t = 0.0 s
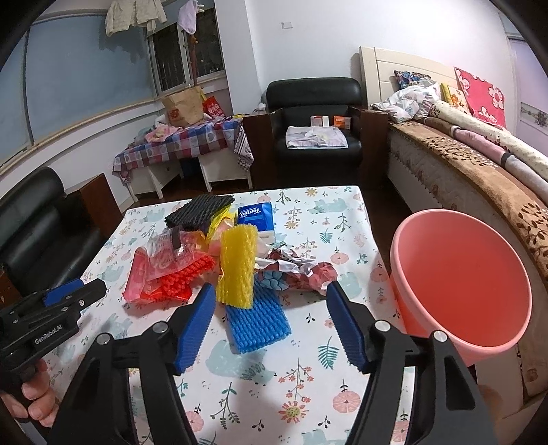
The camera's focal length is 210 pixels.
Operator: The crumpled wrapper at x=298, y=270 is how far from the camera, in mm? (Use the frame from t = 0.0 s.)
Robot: approx. 185 millimeters
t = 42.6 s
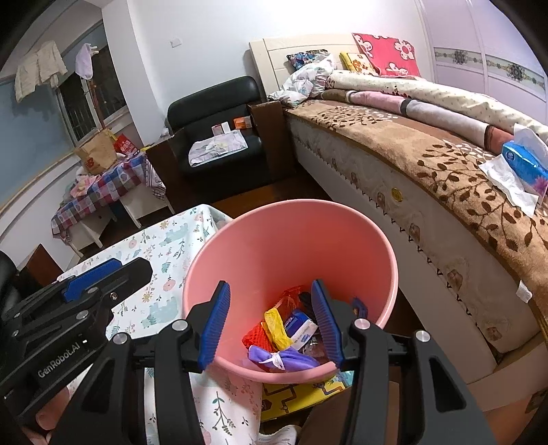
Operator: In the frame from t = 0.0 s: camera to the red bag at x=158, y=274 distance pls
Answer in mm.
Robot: approx. 202 millimeters
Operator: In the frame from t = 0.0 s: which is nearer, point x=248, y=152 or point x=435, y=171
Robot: point x=435, y=171
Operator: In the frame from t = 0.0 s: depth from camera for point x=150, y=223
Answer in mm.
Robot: approx. 387 millimeters
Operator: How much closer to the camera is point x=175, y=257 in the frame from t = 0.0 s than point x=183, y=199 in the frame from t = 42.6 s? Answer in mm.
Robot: 1138 millimeters
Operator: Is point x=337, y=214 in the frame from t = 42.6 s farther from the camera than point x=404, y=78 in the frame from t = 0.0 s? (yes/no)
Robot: no
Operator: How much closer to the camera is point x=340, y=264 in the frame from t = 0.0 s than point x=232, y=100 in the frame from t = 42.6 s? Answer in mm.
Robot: 1190 millimeters
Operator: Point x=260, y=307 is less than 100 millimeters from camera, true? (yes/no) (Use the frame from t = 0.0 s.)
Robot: no
